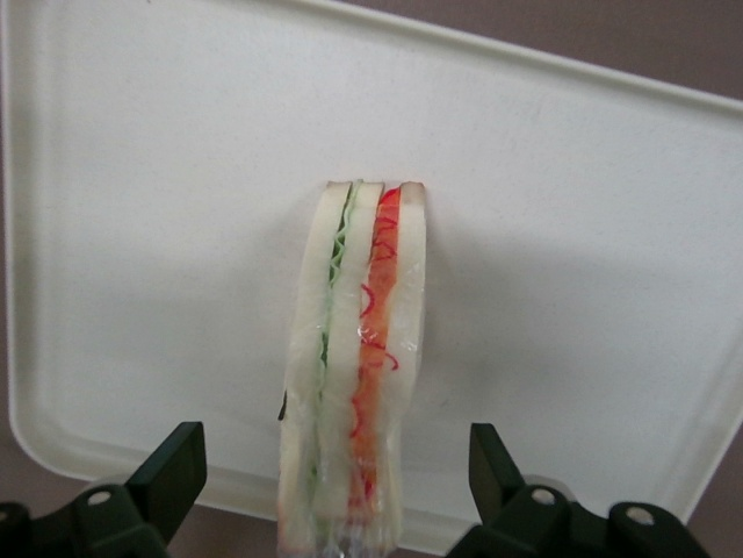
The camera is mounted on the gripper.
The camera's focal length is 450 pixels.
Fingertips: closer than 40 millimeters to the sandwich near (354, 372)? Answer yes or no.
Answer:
yes
